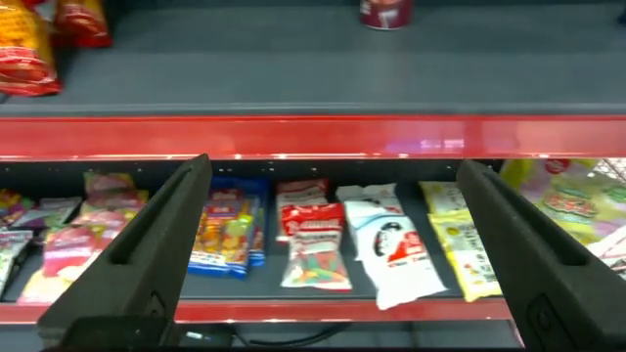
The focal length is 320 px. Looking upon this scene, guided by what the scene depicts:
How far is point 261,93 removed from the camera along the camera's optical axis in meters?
0.265

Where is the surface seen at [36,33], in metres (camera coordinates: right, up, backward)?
(-0.233, 0.127, -0.272)

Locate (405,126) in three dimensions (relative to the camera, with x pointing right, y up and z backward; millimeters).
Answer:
(71, 45, -251)

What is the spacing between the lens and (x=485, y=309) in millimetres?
499

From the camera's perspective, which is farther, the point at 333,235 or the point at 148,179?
the point at 148,179

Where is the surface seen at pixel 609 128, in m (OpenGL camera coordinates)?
(0.233, 0.045, -0.257)

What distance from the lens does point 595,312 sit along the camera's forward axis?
0.067 meters

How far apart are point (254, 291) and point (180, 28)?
1.217ft

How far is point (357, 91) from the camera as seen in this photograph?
26.8 centimetres

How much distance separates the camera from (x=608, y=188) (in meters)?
0.476

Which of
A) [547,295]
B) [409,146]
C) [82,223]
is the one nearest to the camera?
[547,295]

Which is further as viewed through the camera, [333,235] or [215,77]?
[333,235]

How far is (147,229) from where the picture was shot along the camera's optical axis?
0.089m

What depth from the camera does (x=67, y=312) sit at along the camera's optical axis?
0.215 feet

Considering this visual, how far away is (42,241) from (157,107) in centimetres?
49.5

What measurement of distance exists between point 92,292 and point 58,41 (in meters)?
0.387

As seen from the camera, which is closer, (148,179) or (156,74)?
(156,74)

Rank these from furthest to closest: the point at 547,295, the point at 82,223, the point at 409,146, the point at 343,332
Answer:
the point at 343,332, the point at 82,223, the point at 409,146, the point at 547,295

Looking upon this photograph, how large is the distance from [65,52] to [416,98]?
13.95 inches

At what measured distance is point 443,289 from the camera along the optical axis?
1.637ft

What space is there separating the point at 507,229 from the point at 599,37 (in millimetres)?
407

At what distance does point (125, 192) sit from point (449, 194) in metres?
0.619

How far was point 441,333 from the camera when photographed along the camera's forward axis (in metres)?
0.756
